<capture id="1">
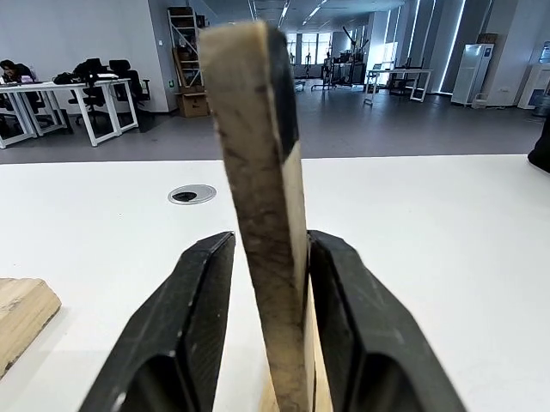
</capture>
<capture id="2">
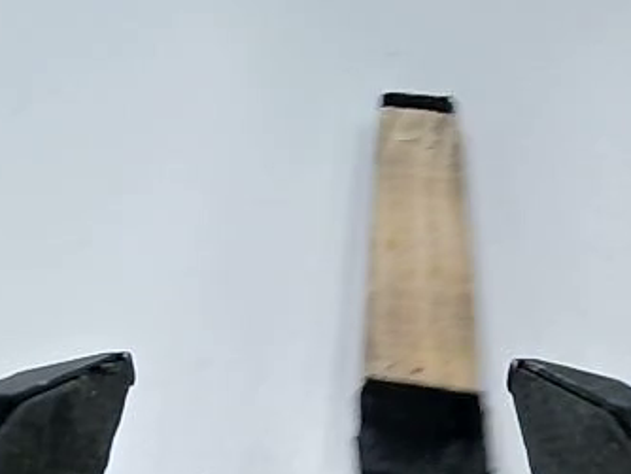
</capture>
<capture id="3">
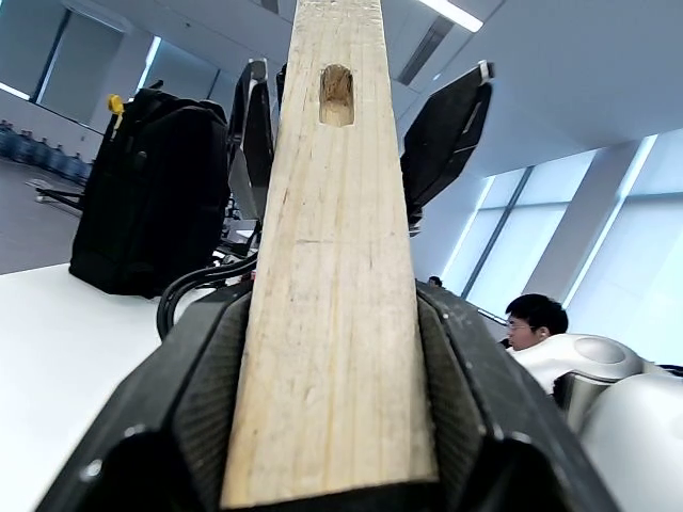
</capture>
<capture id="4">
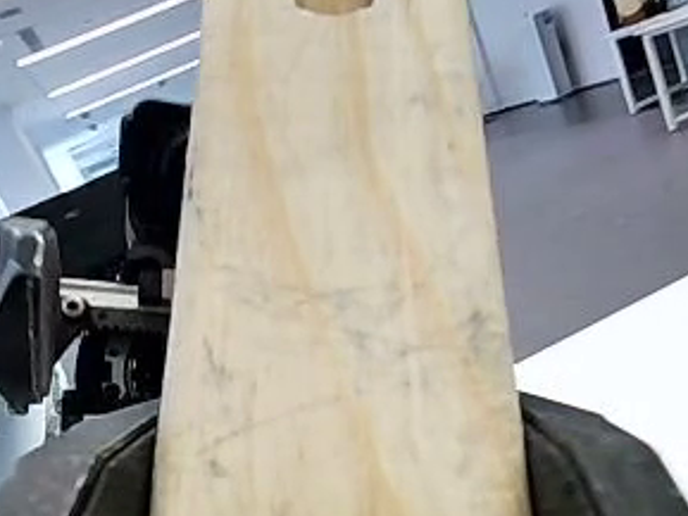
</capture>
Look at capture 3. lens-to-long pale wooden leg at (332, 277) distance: 3.2 inches.
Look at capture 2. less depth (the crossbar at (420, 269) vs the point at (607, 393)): The point at (607, 393).
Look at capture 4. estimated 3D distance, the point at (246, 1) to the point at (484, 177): 1.7 inches.
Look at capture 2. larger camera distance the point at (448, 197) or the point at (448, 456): The point at (448, 197).
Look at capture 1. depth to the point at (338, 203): 11.9 inches.
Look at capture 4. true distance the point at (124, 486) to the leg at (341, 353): 1.1 inches.
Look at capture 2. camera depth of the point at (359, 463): 4.0 inches.
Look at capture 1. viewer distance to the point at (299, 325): 2.9 inches.
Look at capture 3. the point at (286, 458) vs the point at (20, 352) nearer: The point at (286, 458).
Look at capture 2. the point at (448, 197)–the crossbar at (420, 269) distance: 0.9 inches.
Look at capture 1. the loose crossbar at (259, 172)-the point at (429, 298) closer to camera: The loose crossbar at (259, 172).
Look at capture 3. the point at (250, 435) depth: 2.6 inches.
